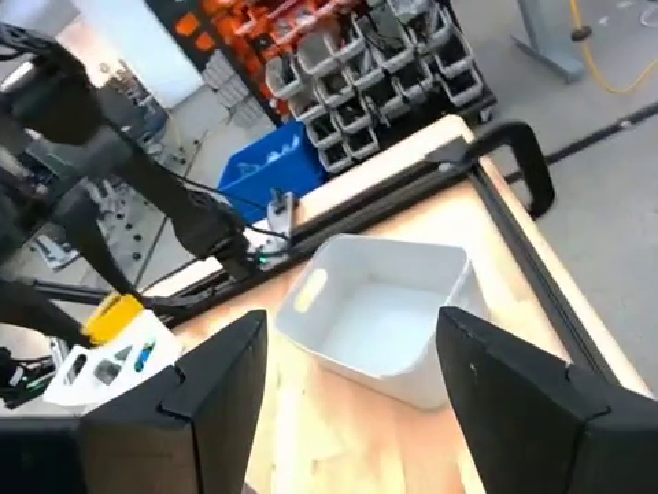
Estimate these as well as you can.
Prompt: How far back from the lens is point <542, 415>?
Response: 6.7 centimeters.

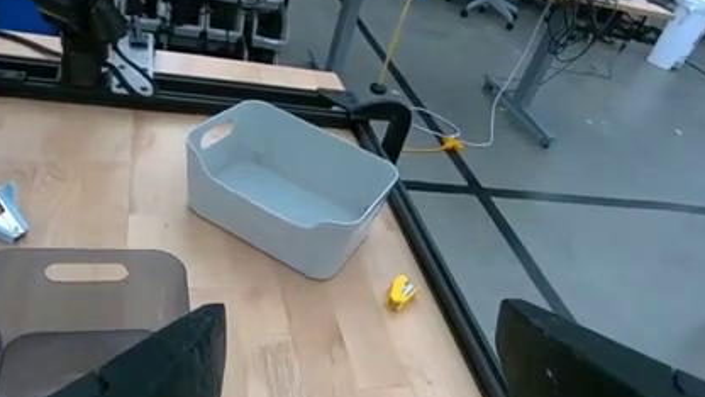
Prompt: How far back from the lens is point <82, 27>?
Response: 61.6 centimeters.

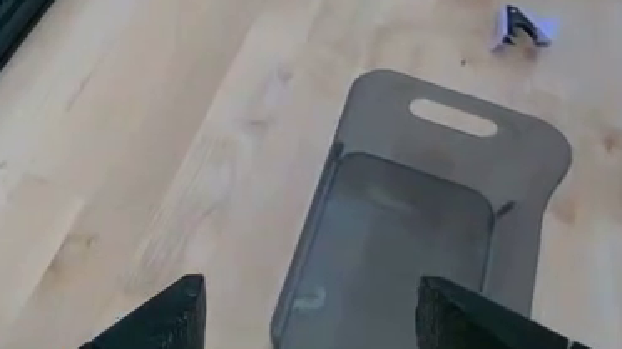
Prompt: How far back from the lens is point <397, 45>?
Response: 46.6 centimeters.

